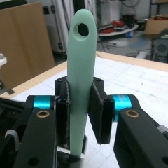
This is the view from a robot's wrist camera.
Before I do anything, I need to know how wide the mint-green handle at pixel (81, 84) is. I need it in cm.
1.6 cm.
